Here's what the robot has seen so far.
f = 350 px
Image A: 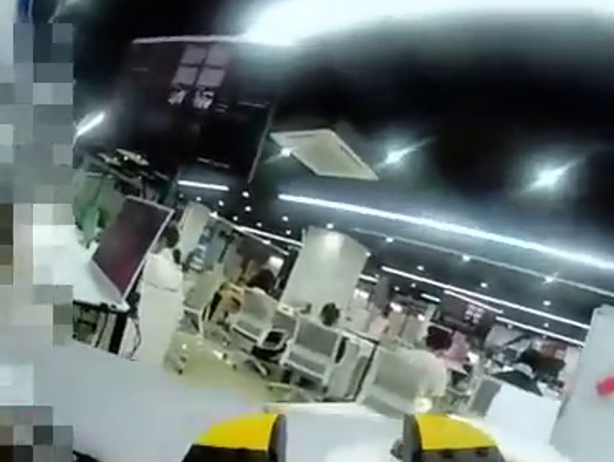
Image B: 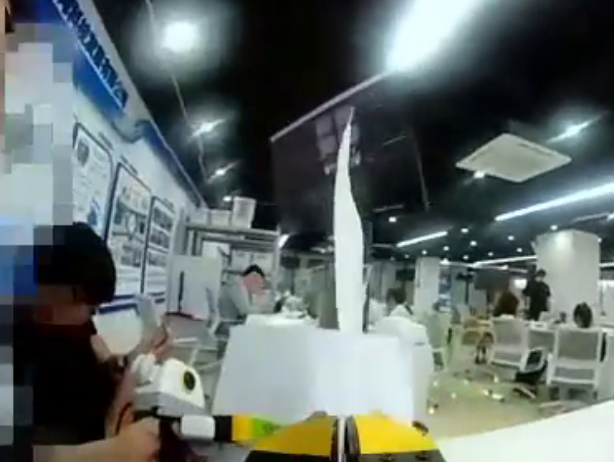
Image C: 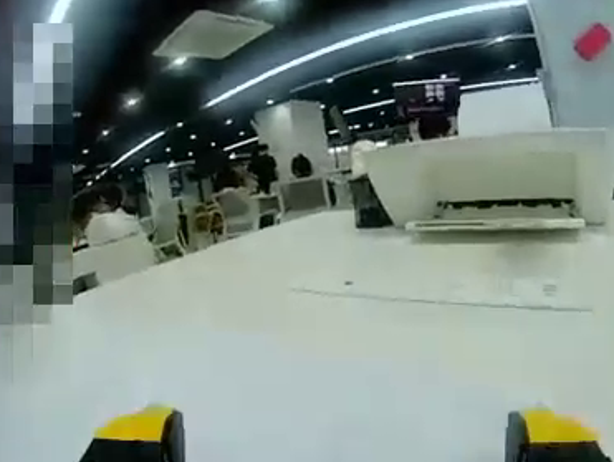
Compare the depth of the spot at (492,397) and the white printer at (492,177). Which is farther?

white printer at (492,177)

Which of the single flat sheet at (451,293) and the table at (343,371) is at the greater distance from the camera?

single flat sheet

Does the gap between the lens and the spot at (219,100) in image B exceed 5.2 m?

No

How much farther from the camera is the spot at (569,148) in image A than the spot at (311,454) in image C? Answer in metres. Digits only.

2.05

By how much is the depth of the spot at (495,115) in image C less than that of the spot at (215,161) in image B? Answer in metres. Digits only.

4.13

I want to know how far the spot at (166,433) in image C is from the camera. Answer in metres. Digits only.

0.09

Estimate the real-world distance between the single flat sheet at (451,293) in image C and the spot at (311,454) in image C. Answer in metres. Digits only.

0.20

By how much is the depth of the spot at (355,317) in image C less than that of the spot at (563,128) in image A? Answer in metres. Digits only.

1.78

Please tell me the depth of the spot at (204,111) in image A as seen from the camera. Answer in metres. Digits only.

0.78

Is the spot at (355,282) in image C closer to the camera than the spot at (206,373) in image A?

Yes

